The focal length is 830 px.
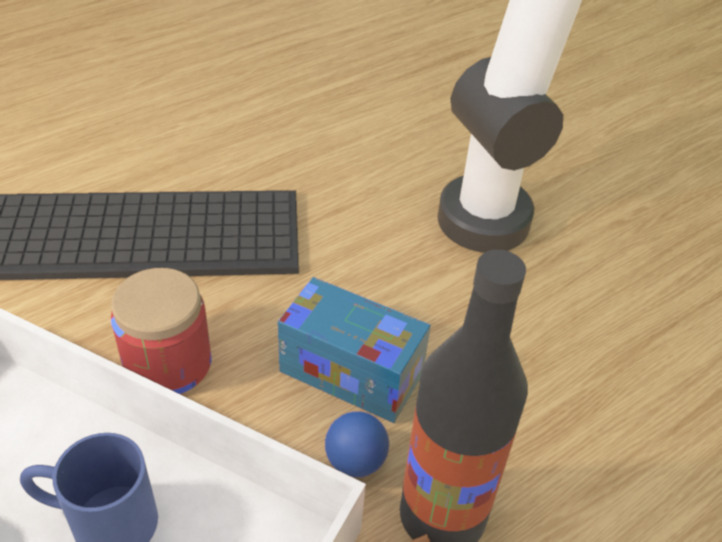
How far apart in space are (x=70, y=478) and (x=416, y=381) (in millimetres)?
324

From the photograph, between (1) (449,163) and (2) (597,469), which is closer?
(2) (597,469)

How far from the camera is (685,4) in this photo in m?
1.399

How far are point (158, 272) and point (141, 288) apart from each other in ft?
0.080

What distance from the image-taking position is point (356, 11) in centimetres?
132.8

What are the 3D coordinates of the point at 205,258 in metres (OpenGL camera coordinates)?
(-0.168, 0.013, -0.899)

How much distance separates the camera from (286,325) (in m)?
0.762

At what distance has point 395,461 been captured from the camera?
754 millimetres

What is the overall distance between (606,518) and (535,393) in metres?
0.138

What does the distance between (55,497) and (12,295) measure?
10.71 inches

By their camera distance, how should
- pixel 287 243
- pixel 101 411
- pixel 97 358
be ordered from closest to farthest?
pixel 97 358
pixel 101 411
pixel 287 243

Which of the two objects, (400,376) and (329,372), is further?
(329,372)

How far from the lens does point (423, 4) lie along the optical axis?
1.354 metres

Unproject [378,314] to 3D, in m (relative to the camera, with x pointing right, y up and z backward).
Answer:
(0.016, -0.041, -0.775)

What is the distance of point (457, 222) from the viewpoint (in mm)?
937

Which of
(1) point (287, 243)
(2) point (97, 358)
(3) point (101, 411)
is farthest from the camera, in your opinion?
(1) point (287, 243)

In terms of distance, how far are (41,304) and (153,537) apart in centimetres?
30.1

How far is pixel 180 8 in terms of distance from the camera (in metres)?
1.308

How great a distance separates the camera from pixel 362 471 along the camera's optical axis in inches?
27.98

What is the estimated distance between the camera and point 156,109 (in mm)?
1116

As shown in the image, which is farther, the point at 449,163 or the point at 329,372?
the point at 449,163

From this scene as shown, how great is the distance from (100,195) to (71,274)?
0.120m

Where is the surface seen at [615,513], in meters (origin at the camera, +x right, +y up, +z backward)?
(0.222, -0.212, -0.728)
